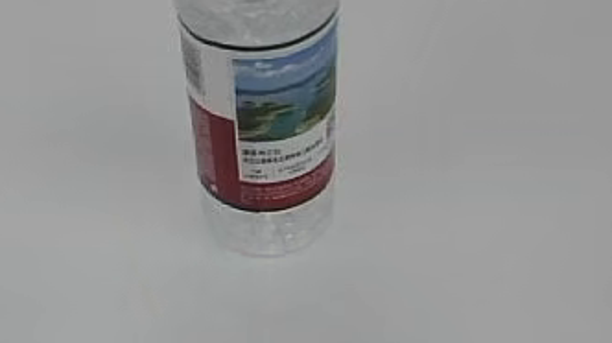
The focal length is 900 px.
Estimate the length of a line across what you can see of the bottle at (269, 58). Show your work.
Real size ~ 5.8 cm
Opposite edges: (185, 58), (336, 58)
Size in the image = 336 - 185 = 151 px
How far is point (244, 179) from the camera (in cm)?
38.4
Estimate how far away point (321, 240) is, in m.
0.428
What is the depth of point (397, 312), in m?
0.400
